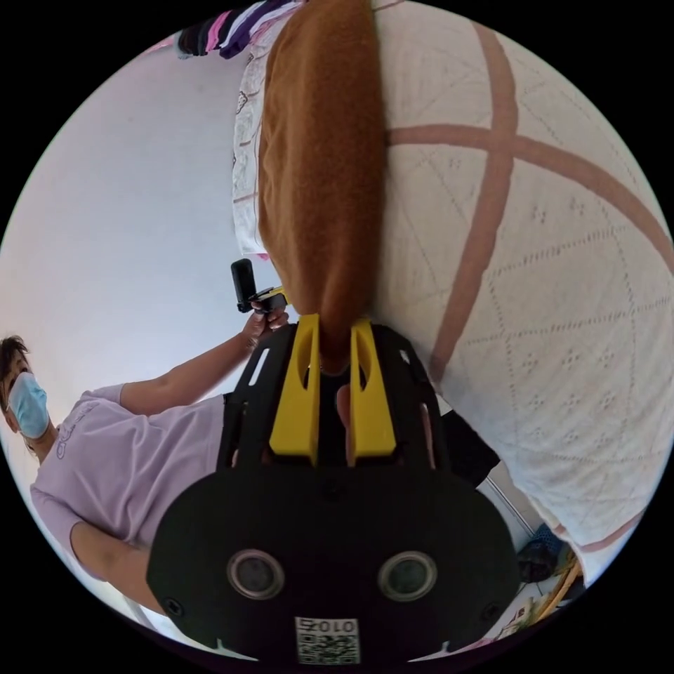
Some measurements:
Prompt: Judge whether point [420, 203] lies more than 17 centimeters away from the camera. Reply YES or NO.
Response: NO

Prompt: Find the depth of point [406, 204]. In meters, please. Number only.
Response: 0.103

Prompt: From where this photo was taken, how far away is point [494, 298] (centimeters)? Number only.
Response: 7.8

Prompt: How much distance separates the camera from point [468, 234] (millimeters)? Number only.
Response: 78

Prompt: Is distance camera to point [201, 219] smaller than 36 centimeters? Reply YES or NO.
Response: NO

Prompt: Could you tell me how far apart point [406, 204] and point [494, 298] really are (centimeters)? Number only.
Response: 7.9

